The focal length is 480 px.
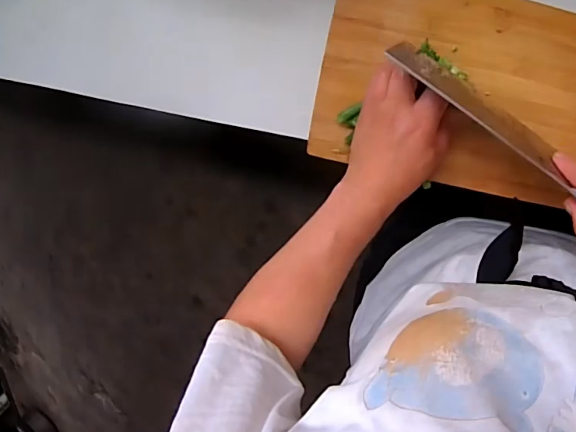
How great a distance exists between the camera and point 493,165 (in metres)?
0.433

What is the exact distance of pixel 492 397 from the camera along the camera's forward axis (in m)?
0.223

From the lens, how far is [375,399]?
0.247 m

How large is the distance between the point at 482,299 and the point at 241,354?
0.575 ft

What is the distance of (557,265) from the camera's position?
0.371m

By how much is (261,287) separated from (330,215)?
0.285 ft

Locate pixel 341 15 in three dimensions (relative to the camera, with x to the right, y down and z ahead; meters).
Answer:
(0.045, -0.194, 0.435)

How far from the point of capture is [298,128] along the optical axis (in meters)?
0.485

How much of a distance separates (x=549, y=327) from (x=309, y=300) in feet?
0.665

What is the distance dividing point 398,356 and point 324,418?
59 millimetres

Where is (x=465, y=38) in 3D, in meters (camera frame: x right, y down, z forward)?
(0.162, -0.168, 0.404)

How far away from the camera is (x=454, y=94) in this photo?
374 millimetres

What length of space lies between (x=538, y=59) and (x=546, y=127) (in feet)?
0.226

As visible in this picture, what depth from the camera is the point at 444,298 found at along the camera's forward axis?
0.318 meters

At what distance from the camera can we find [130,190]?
1487 mm

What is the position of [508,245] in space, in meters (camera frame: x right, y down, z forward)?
(0.178, 0.026, 0.359)

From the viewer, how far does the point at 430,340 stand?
270 millimetres
